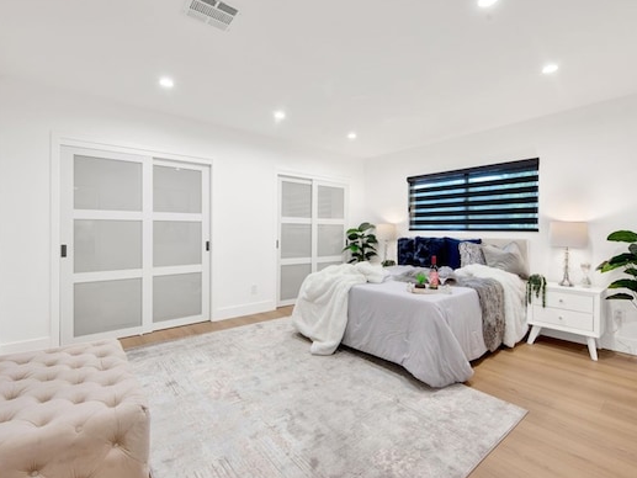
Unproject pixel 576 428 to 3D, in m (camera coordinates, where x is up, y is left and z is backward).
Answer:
(-1.17, -1.59, -1.95)

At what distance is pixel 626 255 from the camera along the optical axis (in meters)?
2.84

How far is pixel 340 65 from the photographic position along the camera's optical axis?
2.65 meters

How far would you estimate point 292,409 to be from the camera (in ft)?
7.04

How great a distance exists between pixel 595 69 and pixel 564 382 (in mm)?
2588

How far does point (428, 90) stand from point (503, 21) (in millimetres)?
1034

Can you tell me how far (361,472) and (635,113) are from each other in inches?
159

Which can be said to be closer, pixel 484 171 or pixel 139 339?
pixel 139 339

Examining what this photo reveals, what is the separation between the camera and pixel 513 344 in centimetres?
321

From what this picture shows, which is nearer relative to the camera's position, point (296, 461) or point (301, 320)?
point (296, 461)

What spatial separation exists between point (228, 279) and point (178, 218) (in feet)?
3.32

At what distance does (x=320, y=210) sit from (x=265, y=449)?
399cm

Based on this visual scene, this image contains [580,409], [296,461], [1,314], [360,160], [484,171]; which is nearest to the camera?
[296,461]

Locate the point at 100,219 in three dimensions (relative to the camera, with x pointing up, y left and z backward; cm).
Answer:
(20, 232, -342)

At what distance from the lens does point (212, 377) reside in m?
2.61

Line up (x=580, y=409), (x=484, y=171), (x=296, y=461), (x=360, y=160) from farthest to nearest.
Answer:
1. (x=360, y=160)
2. (x=484, y=171)
3. (x=580, y=409)
4. (x=296, y=461)

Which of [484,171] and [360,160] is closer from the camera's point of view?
[484,171]

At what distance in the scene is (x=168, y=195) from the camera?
3862 mm

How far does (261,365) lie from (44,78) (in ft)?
10.8

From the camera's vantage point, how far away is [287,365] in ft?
9.29

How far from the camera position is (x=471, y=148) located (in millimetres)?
4370

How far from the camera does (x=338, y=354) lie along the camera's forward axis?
122 inches

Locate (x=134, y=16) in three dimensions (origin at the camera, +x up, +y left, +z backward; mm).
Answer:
(1447, 1194, -2086)
